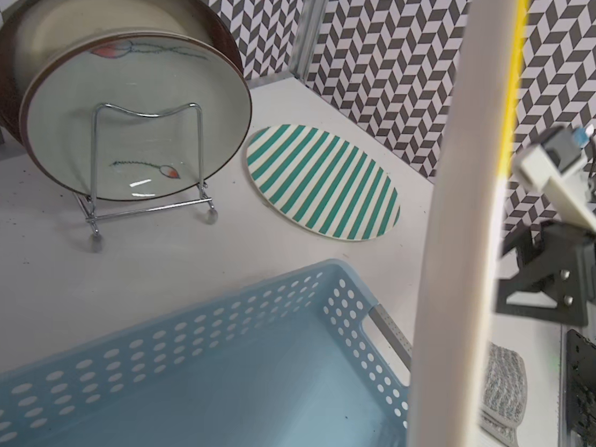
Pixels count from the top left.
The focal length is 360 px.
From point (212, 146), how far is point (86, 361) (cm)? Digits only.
23.6
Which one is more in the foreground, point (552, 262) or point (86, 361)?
point (552, 262)
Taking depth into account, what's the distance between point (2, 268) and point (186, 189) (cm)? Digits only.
17.1
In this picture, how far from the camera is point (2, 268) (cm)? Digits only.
38.8
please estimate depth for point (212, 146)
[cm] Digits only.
44.1
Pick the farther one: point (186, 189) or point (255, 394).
point (186, 189)
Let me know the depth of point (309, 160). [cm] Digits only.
62.6
